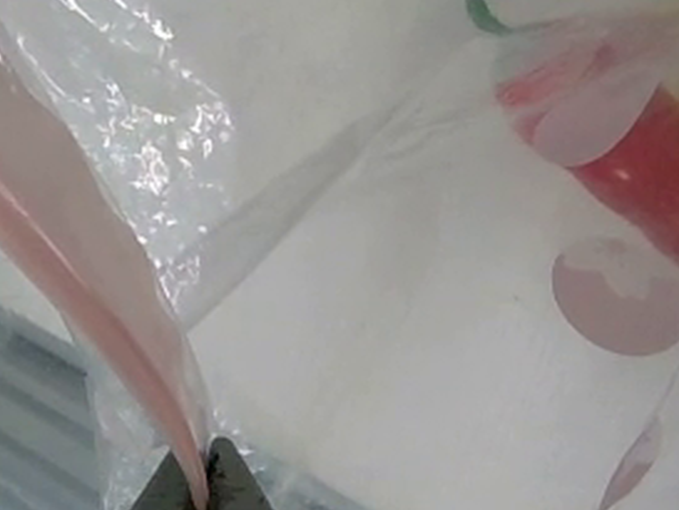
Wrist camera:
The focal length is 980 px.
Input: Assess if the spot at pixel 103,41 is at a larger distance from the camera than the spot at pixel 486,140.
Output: Yes.
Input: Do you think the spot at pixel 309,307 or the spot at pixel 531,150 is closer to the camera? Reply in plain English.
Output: Going with the spot at pixel 531,150.
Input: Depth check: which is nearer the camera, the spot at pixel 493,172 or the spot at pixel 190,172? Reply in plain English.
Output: Closer: the spot at pixel 493,172
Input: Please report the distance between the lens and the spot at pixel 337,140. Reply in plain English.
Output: The depth is 38.9cm.
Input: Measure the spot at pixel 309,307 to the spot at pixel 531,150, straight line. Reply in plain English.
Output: That's roughly 11.5cm.
